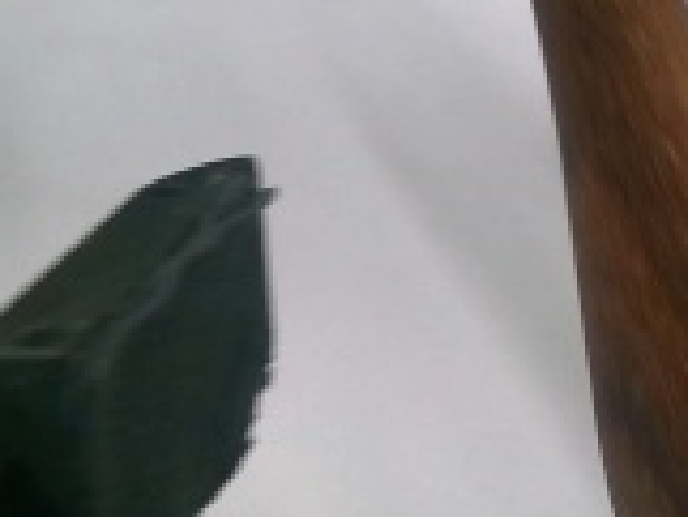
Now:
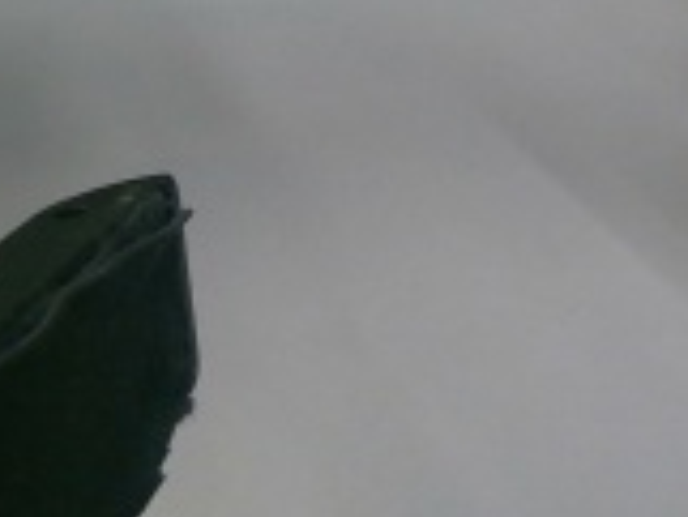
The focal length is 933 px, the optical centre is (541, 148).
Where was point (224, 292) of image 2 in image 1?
[283, 344]
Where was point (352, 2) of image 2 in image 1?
[420, 41]
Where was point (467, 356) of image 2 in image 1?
[534, 444]
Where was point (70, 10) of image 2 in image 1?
[134, 16]
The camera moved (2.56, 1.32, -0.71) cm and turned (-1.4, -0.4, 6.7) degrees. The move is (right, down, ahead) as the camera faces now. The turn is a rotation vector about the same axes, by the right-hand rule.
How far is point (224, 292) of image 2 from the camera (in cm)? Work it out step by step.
Same point in image 1: (283, 344)
Lens distortion: small
With the camera's turn undone = (283, 344) rotated by (1.4, 0.4, -6.7) degrees = (314, 348)
Shift in x = 314 - 224 = 90 px
Pixels from centre = 314 - 541 = -227 px
Depth = (focal length · move right - pixels from centre · move ahead) / shift = (933 · 2.56 - (-227) · (-0.71)) / 90 = (2388.48 - 161.17) / 90 = 2227.31 / 90 = 24.7 cm
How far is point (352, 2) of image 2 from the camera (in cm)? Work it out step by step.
Same point in image 1: (420, 41)
Lens distortion: small
With the camera's turn undone = (420, 41) rotated by (1.4, 0.4, -6.7) degrees = (413, 33)
Shift in x = 413 - 352 = 61 px
Pixels from centre = 413 - 541 = -128 px
Depth = (focal length · move right - pixels from centre · move ahead) / shift = (933 · 2.56 - (-128) · (-0.71)) / 61 = (2388.48 - 90.88) / 61 = 2297.6 / 61 = 37.7 cm
